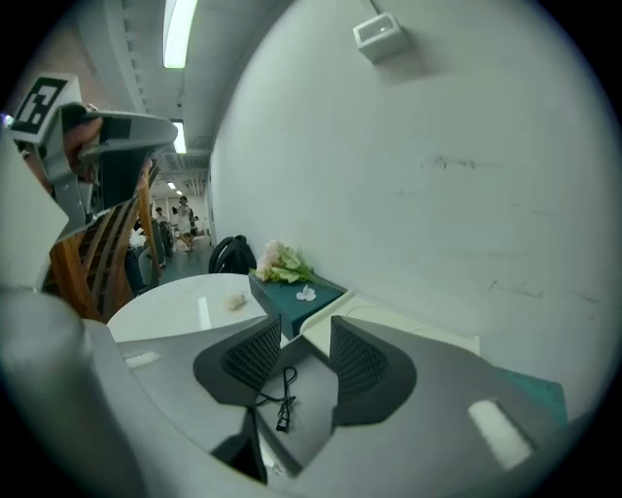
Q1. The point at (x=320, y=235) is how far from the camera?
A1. about 0.358 meters

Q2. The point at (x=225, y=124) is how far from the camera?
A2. about 1.135 meters

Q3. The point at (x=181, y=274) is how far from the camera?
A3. about 2.111 meters

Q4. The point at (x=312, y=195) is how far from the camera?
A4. about 0.355 meters

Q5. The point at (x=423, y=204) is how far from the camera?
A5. about 0.176 meters

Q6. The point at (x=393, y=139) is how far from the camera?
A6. about 0.185 meters

